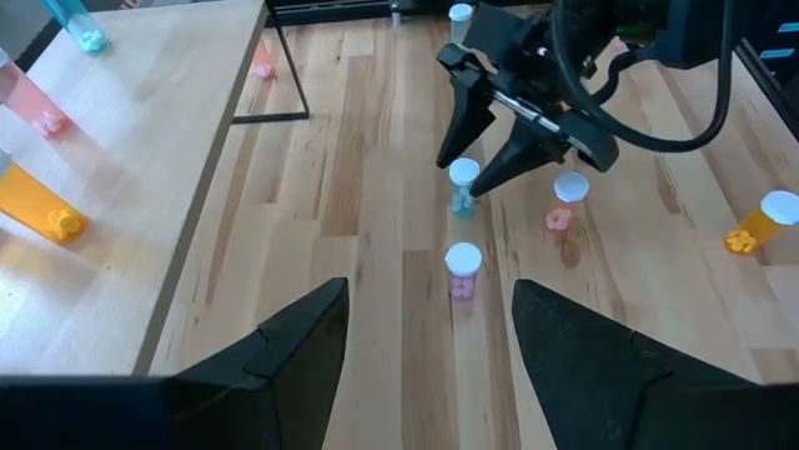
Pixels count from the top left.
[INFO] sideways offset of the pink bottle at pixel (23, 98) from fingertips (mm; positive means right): -270
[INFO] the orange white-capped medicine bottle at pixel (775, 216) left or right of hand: right
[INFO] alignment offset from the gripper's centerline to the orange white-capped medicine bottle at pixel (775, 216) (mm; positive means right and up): [272, -40]
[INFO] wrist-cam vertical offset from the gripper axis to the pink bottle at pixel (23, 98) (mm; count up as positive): 46
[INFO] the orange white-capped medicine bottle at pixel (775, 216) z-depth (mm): 303
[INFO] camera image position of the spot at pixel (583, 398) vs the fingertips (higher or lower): lower
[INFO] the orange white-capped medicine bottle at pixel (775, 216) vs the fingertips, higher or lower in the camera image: higher
